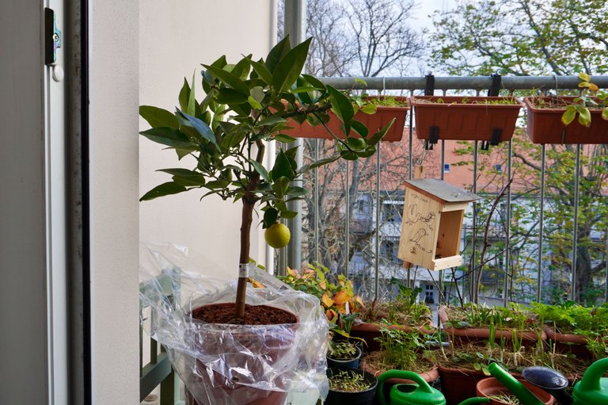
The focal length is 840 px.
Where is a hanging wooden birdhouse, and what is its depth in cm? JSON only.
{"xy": [433, 223], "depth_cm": 233.3}
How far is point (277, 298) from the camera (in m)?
1.75
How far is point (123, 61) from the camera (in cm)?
145.9
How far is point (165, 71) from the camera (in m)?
1.90
